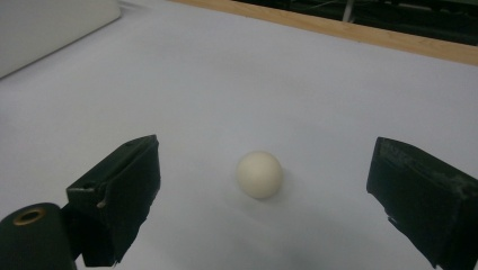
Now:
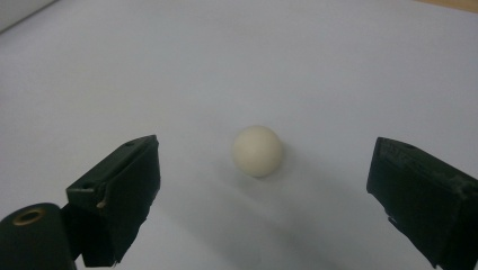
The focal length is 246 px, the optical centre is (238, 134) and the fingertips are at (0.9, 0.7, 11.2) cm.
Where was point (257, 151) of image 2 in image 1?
[261, 172]
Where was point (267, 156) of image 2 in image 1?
[270, 179]
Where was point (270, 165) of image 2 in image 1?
[271, 188]
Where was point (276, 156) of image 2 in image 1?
[277, 180]
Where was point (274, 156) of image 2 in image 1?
[276, 179]
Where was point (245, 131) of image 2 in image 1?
[248, 155]
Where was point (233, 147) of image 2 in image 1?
[237, 171]
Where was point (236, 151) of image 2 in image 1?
[240, 173]
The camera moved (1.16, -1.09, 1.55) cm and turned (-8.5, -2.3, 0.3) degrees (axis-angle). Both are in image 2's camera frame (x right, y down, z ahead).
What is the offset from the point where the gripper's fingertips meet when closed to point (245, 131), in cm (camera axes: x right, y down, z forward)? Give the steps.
Match in image 1: (248, 155)
Lens distortion: small, but the shift is too small to rely on once the turn is undone
Estimated depth ≈ 19.1 cm
Right of the camera = (x - centre x) * depth / focal length = (245 - 238) * 19.1 / 246 = 0.5 cm
Down from the camera = (y - centre y) * depth / focal length = (131 - 134) * 19.1 / 246 = -0.2 cm
Offset = (right, down, depth) - fingertips = (0.5, -0.2, 19.1) - (0.9, 0.7, 11.2) = (-0.4, -0.9, 7.9) cm
Between the fingers? no
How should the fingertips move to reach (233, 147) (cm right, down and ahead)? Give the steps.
Match in image 1: (237, 171)
Lens distortion: small
Without the rotation = (237, 171) rotated by (8.5, 2.3, -0.3) degrees = (247, 134)
Disparity in x = 247 - 233 = 14 px
Pixels from centre = 247 - 238 = 9 px
Depth = (focal length * move right - pixels from centre * move ahead) / disparity = (246 * 1.16 - 9 * 1.55) / 14 = (285.36 - 13.95) / 14 = 271.41 / 14 = 19.4 cm
Right of the camera = (x - centre x) * depth / focal length = (233 - 238) * 19.4 / 246 = -0.4 cm
Down from the camera = (y - centre y) * depth / focal length = (147 - 134) * 19.4 / 246 = 1.0 cm
Offset = (right, down, depth) - fingertips = (-0.4, 1.0, 19.4) - (0.9, 0.7, 11.2) = (-1.3, 0.3, 8.2) cm
Between the fingers? no
